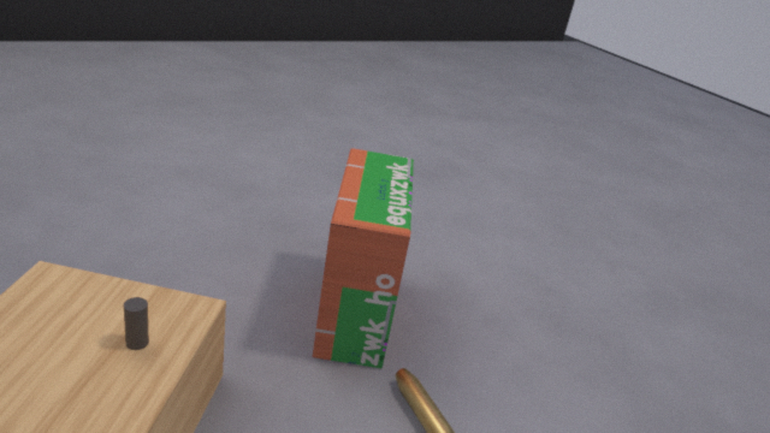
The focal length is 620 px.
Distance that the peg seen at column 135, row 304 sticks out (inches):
0.6
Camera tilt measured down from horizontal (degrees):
29
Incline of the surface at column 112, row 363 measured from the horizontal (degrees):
0
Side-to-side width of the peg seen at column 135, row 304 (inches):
0.3
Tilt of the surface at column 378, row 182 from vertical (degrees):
90
